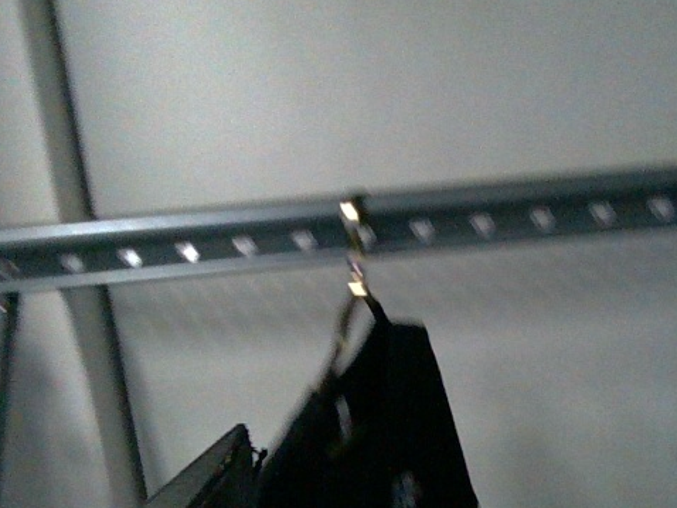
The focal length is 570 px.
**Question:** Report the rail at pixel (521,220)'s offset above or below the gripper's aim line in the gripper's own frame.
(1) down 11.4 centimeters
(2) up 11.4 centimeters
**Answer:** 1

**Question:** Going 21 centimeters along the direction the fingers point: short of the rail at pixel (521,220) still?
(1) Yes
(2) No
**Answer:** 1

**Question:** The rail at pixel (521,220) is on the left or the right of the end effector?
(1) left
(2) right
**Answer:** 2

